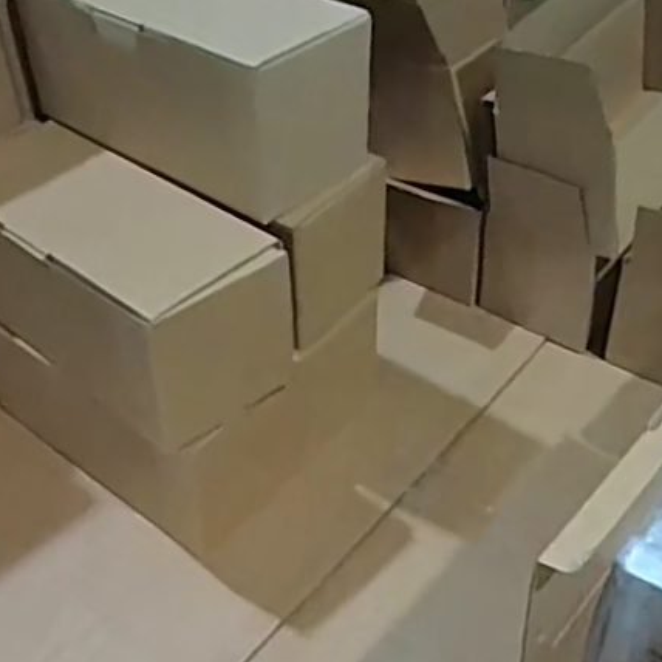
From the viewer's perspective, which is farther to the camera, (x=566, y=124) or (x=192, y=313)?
(x=566, y=124)

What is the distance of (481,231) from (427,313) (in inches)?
3.42

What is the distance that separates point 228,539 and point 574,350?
1.002ft

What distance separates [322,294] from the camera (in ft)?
1.858

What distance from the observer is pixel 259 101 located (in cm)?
47.0

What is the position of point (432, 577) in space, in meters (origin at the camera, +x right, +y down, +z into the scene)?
(0.061, 0.149, 0.558)

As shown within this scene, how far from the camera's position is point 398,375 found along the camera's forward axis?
66.3 cm

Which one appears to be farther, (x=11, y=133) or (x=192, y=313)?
(x=11, y=133)

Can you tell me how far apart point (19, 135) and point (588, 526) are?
446mm

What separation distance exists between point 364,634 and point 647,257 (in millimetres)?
309

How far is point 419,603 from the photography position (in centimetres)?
54.5

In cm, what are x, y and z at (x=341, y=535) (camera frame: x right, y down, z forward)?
(0.7, 13.8, 62.1)

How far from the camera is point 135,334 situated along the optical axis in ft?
1.485

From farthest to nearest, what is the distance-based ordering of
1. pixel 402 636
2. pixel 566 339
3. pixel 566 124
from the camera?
1. pixel 566 339
2. pixel 566 124
3. pixel 402 636

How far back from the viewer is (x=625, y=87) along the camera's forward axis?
2.545 feet

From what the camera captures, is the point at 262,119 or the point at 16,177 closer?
the point at 262,119

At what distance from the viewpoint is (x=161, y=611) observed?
57.4 centimetres

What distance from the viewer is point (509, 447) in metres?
0.638

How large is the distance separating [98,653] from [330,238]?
0.275 meters

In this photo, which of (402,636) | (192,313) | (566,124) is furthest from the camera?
(566,124)

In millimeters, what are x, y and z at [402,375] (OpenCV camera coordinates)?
(52, 32, 665)

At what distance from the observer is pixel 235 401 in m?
0.532

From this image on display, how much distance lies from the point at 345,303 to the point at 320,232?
0.080 m
